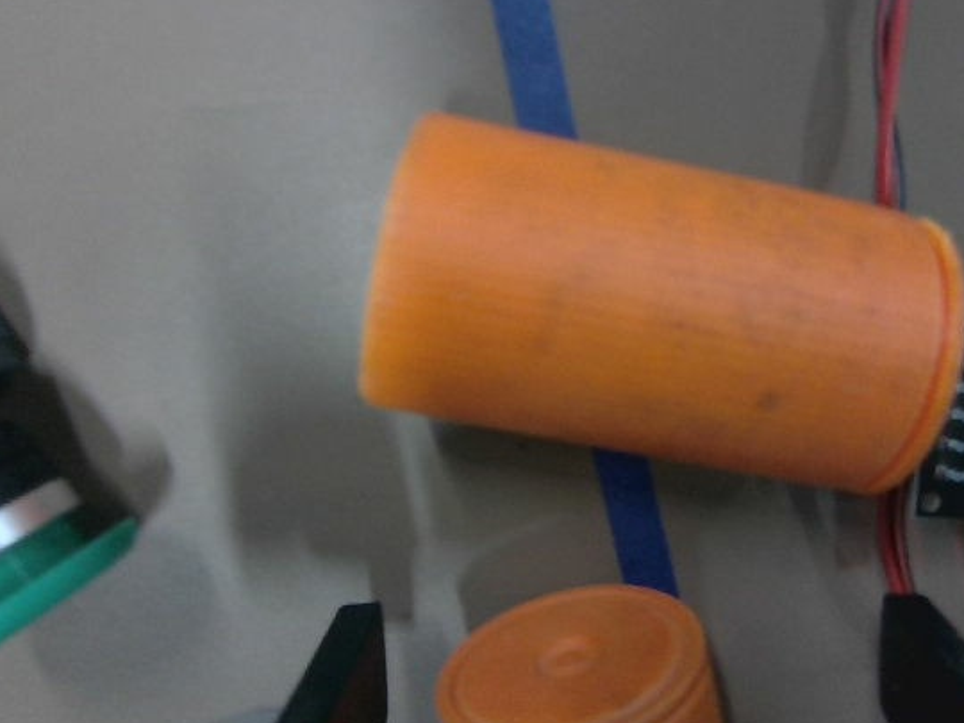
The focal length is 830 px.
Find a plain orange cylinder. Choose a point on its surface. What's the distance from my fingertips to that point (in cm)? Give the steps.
Where the fingertips would meet: pixel (626, 619), depth ≈ 16.0 cm
Plain orange cylinder: pixel (570, 291), depth ≈ 11.0 cm
Forward = object depth - fingertip depth = 11.0 - 16.0 = -5.0 cm
Right of the fingertips ≈ -1.1 cm
Down from the fingertips ≈ -6.2 cm
Total distance = sqrt(forward^2 + right^2 + down^2) = sqrt((-5.0)^2 + (-1.1)^2 + (-6.2)^2) = 8.0 cm
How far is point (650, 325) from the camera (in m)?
0.111
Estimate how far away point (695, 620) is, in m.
0.150
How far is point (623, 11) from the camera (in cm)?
15.2
